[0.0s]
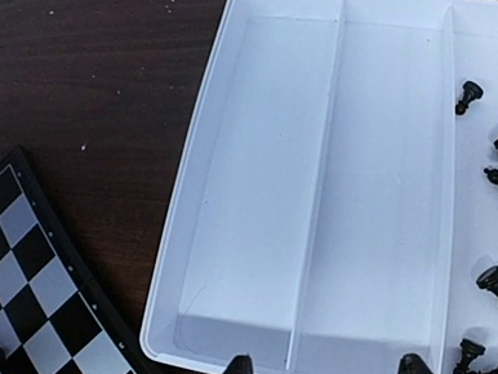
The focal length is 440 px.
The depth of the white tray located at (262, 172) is twenty-nine centimetres.
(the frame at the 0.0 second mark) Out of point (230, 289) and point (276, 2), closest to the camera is point (230, 289).
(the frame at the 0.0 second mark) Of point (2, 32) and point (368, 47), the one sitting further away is point (2, 32).
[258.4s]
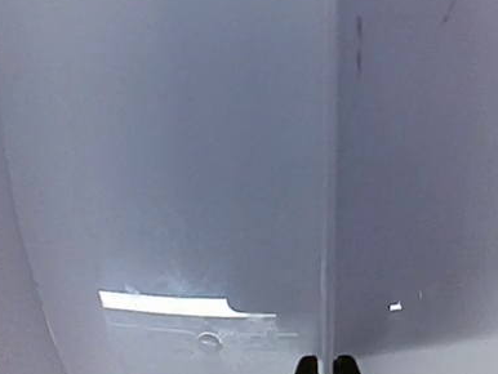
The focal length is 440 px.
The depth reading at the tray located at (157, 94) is ten centimetres.
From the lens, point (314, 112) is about nine centimetres away.
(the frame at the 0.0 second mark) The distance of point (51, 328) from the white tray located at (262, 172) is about eighteen centimetres.
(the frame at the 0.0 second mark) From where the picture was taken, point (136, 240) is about thirty centimetres away.
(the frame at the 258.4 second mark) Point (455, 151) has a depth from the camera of nine centimetres.
